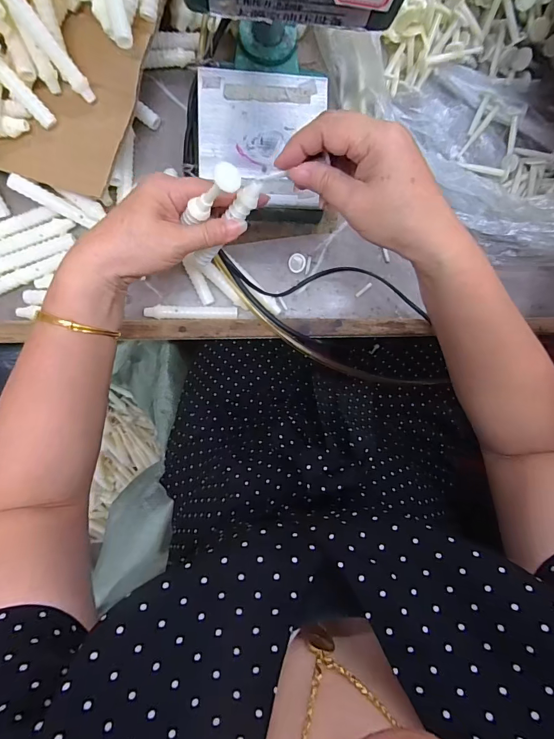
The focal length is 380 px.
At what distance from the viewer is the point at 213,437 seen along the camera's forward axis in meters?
0.469

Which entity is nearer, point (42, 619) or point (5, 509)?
point (42, 619)

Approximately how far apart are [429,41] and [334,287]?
0.854 feet

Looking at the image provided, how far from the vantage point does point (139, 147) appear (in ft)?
1.288

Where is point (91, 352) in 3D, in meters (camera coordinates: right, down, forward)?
(-0.142, -0.014, 0.302)

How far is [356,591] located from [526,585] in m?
0.086

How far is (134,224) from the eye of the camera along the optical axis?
0.267 metres

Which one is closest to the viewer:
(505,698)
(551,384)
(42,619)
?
(505,698)

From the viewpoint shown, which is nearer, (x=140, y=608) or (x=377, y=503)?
(x=140, y=608)

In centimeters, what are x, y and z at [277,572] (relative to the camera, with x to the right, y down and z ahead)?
(0.1, 11.1, 21.1)

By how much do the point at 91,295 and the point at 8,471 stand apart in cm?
14.1

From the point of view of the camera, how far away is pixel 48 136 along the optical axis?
35.9cm

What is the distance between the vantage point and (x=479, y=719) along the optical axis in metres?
0.174

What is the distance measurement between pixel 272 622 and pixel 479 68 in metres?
0.549

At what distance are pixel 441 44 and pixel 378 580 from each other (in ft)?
1.596

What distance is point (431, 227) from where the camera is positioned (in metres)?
0.238

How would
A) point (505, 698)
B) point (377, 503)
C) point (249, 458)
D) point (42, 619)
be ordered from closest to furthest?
point (505, 698) < point (42, 619) < point (377, 503) < point (249, 458)

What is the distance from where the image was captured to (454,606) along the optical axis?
7.91 inches

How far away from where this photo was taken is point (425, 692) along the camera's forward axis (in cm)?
18.3

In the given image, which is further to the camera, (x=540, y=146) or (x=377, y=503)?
(x=540, y=146)

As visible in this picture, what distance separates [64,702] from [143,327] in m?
0.289

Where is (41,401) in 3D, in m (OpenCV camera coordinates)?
(-0.171, 0.023, 0.289)

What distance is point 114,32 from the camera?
313mm
